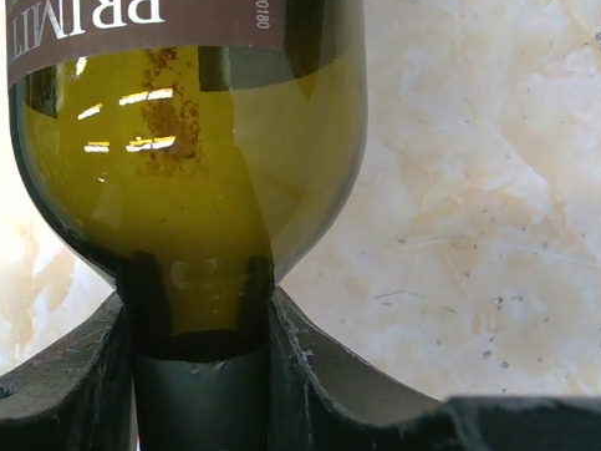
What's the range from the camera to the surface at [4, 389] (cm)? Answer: 7.1 cm
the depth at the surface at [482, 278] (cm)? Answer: 21.8 cm
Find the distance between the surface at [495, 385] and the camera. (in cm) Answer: 22.1 cm
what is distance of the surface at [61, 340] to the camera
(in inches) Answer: 3.7 in
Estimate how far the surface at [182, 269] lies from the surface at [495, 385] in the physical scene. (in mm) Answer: 166 mm
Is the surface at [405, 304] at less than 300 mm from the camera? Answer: yep
